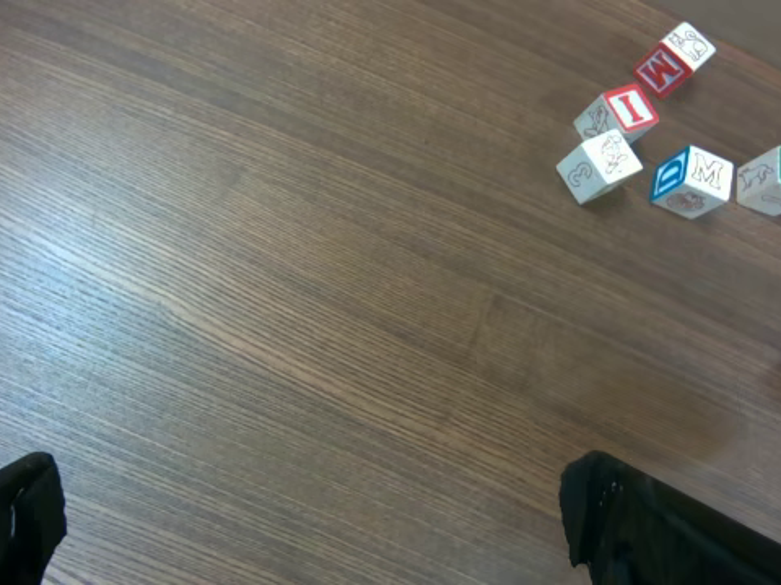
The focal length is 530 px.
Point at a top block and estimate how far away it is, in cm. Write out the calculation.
Location: (684, 51)
Edges: (659, 45), (689, 75)
Size in pixels = √((689 - 659)² + (75 - 45)²) = 42 px
True size ≈ 2.9 cm
Distance from the camera = focal length × true size / size in pixels = 530 × 2.9 / 42 = 36.6 cm
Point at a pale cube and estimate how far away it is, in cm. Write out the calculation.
Location: (601, 163)
Edges: (582, 142), (612, 187)
Size in pixels = √((612 - 582)² + (187 - 142)²) = 54 px
True size ≈ 3.2 cm
Distance from the camera = focal length × true size / size in pixels = 530 × 3.2 / 54 = 31.4 cm
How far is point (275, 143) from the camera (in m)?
0.319
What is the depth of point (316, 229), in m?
0.306
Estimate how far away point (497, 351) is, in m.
0.301
